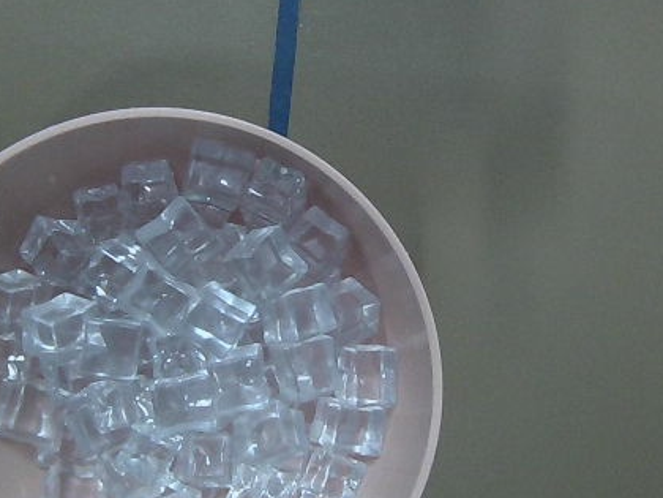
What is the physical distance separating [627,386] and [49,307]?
0.274 m

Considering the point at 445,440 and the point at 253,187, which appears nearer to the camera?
the point at 253,187

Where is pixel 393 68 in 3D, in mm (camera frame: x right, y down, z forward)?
(30, -87, 352)

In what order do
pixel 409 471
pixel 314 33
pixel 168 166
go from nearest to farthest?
pixel 409 471, pixel 168 166, pixel 314 33

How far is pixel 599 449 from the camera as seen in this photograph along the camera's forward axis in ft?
1.187

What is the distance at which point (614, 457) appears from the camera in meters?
0.362

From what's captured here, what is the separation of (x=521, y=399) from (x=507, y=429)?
0.054 ft

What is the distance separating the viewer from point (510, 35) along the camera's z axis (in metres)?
0.352

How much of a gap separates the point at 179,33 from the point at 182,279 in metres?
0.125

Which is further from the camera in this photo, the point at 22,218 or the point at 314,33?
the point at 314,33

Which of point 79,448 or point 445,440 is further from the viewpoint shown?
point 445,440

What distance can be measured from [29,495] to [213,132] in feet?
0.576

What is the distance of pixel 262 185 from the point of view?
0.289 meters

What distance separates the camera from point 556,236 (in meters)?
0.356

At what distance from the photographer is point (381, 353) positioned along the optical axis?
308 mm

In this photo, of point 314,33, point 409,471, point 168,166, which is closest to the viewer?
point 409,471

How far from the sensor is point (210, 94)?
0.350 metres

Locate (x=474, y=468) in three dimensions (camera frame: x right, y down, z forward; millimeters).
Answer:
(71, 109, 361)

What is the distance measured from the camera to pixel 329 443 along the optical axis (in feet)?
1.025

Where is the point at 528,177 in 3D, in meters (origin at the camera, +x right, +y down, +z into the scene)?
(0.096, -0.035, 0.355)

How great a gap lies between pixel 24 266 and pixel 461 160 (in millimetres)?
203

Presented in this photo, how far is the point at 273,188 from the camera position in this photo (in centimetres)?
28.8

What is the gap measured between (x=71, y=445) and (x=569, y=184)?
258mm
